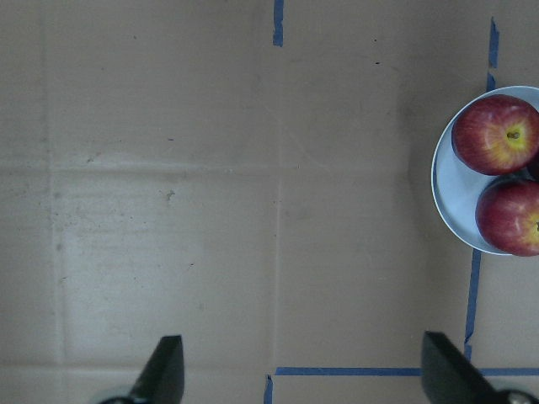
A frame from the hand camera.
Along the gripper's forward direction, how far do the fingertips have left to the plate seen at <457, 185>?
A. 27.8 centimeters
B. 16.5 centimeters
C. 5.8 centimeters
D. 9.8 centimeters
A.
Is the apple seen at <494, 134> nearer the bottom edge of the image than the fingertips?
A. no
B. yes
A.
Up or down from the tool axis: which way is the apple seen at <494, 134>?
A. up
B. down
A.
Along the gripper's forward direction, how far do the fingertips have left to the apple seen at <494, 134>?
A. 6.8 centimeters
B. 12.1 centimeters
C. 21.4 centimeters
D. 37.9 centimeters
C.
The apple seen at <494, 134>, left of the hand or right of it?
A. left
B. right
B.
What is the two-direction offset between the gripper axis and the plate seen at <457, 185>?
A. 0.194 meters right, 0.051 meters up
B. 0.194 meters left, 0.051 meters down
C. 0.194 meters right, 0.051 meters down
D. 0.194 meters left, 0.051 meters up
A.
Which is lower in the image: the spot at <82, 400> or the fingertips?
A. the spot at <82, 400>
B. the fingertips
A.
